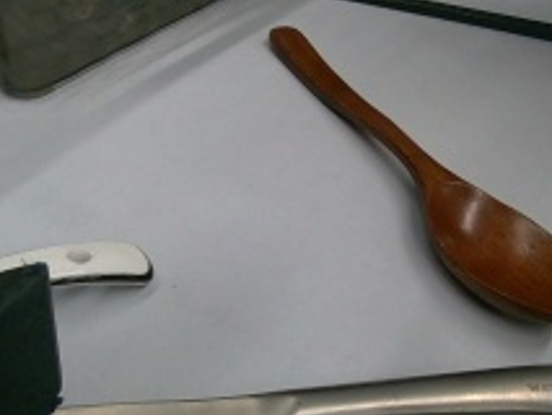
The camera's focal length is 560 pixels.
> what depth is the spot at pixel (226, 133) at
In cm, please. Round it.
approximately 22 centimetres
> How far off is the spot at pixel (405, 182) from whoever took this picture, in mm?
approximately 214 millimetres
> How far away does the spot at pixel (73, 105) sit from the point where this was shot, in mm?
approximately 220 millimetres
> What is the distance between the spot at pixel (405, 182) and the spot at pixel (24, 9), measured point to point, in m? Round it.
approximately 0.15 metres
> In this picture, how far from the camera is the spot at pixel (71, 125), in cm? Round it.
approximately 21 centimetres
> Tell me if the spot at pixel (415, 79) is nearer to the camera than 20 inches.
yep
